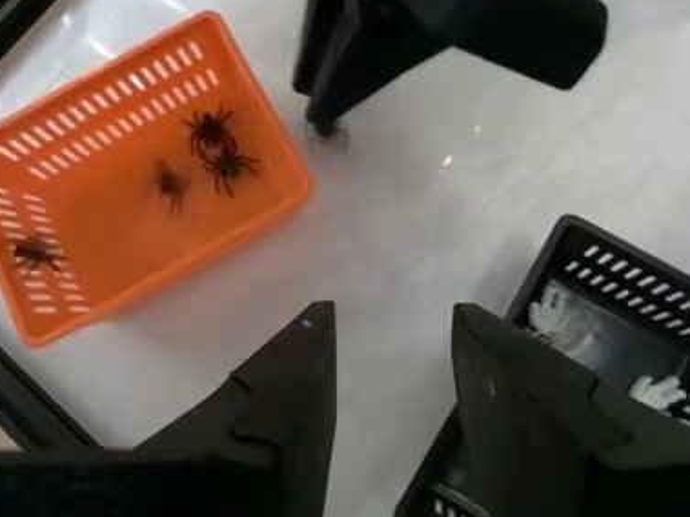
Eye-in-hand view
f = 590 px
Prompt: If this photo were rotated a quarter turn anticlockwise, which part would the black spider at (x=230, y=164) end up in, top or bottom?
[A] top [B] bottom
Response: [B]

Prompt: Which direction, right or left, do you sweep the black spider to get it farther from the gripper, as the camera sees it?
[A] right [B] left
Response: [B]

